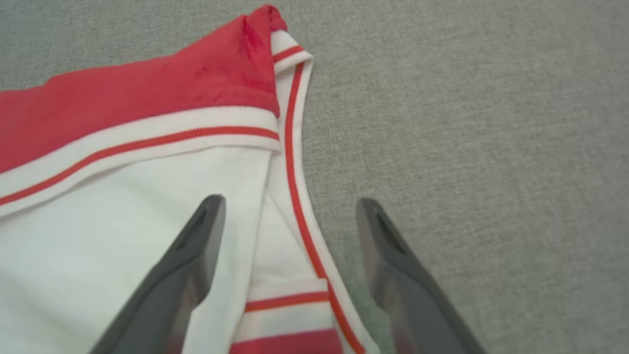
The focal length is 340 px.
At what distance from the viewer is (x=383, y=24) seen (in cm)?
17.6

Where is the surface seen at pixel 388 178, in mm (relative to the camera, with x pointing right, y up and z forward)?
(31, -1, 142)

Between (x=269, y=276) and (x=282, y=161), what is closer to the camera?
(x=269, y=276)

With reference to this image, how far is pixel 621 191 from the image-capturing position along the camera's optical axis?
0.448ft

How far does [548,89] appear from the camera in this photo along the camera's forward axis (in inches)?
6.15

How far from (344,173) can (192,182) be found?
6.3cm

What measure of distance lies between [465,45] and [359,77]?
0.055 meters

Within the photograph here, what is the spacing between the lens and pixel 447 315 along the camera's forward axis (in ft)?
0.222

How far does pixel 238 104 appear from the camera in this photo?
141 mm

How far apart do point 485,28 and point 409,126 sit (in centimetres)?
7.0

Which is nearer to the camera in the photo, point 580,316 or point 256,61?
point 580,316

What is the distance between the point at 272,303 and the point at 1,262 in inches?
4.60

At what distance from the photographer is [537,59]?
163mm

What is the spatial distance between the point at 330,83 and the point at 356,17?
0.045 meters

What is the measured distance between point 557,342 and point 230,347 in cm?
11.5

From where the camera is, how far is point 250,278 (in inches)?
4.70

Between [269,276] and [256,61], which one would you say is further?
[256,61]

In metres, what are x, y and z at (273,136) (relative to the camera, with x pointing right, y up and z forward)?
(-0.017, 0.018, 0.143)

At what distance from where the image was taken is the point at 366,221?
0.315 feet

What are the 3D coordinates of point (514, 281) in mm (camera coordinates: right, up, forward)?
(74, -39, 126)

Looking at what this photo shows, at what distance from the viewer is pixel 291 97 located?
0.157 m
